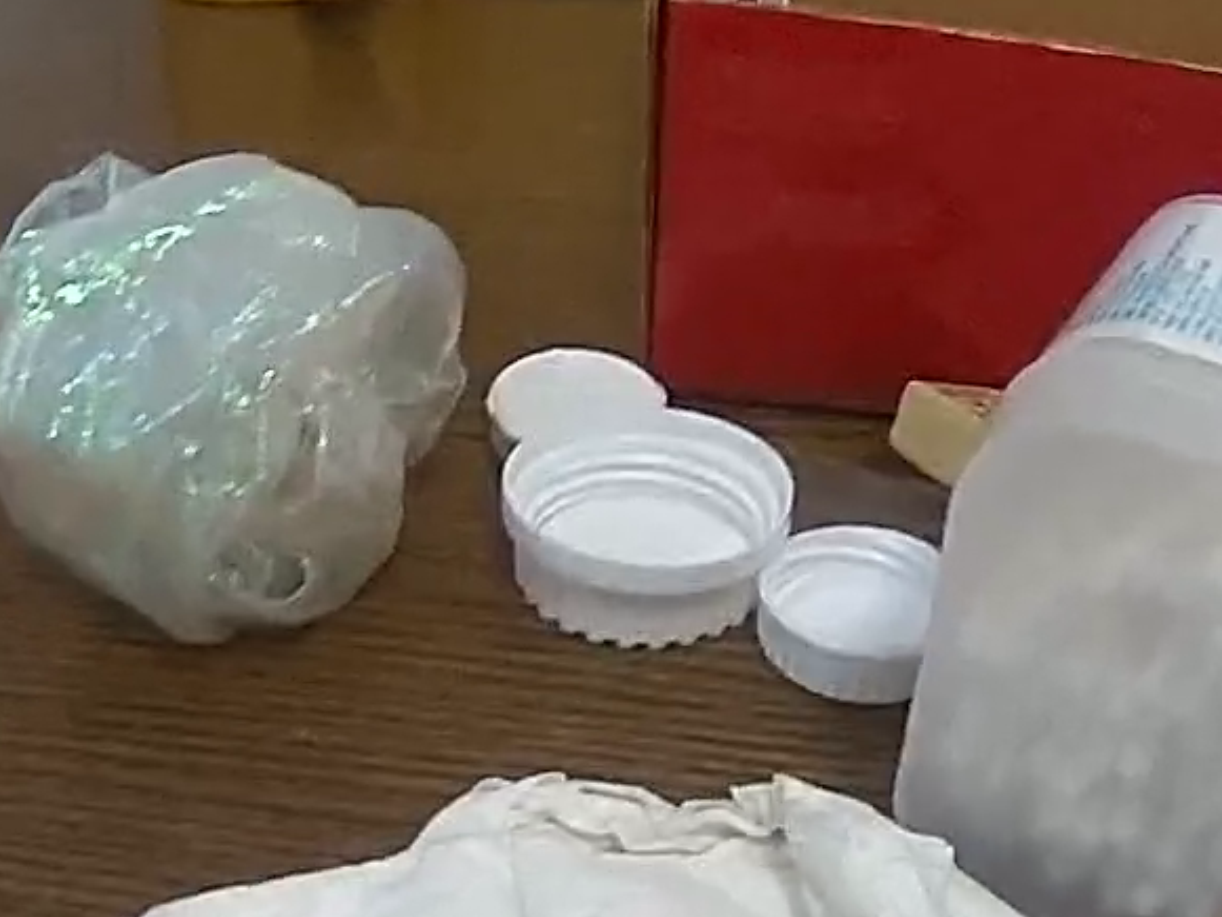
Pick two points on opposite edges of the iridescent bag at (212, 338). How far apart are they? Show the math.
Real span ≈ 6.2 cm
Edges: (99, 592), (289, 168)
Span in pixels = √((289 − 99)² + (592 − 168)²) = 465 px
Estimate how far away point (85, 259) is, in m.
0.189
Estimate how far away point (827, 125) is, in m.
0.235
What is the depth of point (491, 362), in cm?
28.0
